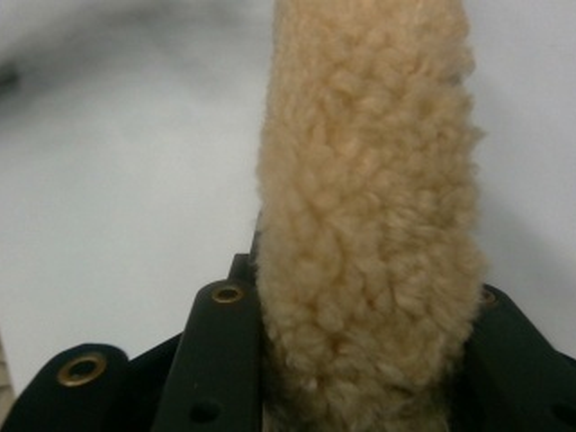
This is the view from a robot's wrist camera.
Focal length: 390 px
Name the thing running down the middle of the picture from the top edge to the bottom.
A fuzzy tan fleece-covered object
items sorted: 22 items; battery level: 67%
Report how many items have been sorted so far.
22 items have been sorted so far.
How far away does the fleece at (369, 180) sit from the point where this was shot? Measure in metres.
0.072 m.
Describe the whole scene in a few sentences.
A curly, tan, fleece-like object fills the middle of the view, with dark gripper parts with brass-coloured rings on either side of its lower end. Behind it is a plain white surface with soft grey shadows. A small dark blurry shape shows at the left edge.
What's farther from the viewpoint: pixel (139, 117) or pixel (368, 319)?
Pixel (139, 117).
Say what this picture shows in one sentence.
A fluffy tan object sits between dark gripper parts above a plain white surface.
How far off is pixel (359, 348) from whoever took this picture? Measure in metres.
0.070 m.
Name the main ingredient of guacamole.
Avocado
